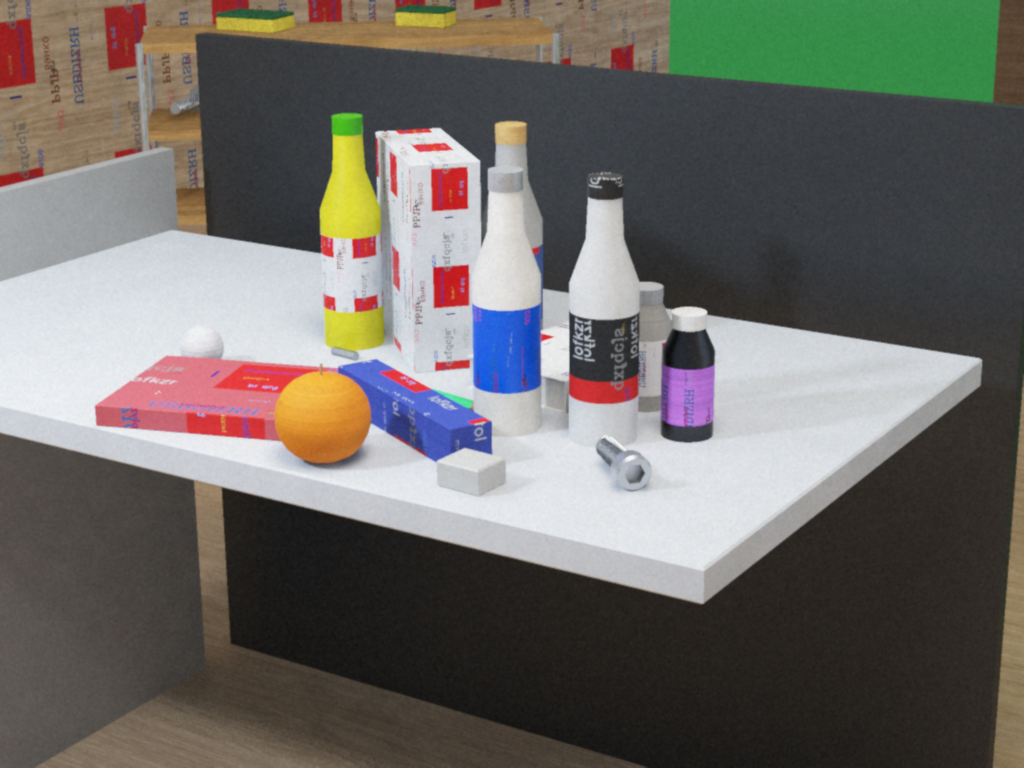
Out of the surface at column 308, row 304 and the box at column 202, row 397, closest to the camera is the box at column 202, row 397.
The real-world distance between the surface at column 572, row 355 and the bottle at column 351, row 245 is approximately 1.1 feet.
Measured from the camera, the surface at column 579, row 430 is 5.5 feet away.
